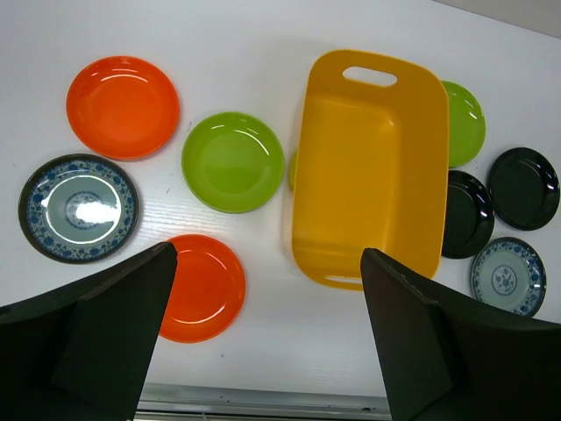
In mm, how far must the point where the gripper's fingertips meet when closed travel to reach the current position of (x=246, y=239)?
374

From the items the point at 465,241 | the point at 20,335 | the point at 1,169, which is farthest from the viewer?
the point at 465,241

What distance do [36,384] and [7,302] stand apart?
50.3 centimetres

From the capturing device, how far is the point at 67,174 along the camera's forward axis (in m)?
0.474

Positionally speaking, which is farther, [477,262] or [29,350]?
[477,262]

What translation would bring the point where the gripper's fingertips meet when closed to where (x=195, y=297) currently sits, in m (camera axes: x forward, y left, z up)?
(0.345, 0.116, -0.104)

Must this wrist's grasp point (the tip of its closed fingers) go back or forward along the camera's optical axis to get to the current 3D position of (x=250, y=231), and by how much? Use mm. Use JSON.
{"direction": "forward", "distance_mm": 373}

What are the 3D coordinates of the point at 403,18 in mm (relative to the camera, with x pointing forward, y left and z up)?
(607, -219, 347)

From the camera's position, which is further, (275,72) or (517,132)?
(517,132)

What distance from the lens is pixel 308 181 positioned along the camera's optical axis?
545 mm

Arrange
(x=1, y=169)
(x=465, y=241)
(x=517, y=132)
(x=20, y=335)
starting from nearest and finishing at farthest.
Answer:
(x=20, y=335), (x=1, y=169), (x=465, y=241), (x=517, y=132)

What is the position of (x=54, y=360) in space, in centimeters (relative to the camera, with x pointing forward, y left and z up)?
(7.3, 4.8, -3.1)

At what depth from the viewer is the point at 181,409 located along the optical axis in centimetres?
48.4

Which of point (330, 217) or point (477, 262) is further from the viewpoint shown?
point (477, 262)

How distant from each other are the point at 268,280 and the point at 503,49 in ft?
2.019

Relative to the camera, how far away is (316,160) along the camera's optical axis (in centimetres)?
55.1

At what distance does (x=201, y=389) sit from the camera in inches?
19.33

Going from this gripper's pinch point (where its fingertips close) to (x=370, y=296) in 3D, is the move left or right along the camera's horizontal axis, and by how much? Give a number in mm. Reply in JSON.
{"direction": "right", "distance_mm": 41}

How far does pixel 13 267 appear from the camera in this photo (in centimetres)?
45.7

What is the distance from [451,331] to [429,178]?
0.468 meters

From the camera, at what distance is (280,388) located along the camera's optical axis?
0.513 meters

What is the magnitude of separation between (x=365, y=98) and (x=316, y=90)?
8.4cm

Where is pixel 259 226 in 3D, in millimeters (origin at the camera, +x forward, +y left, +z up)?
(526, 31, -20)

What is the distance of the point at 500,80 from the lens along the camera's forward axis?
63.8cm

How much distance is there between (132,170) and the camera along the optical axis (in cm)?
49.7

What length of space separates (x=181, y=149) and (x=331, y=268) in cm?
28.9
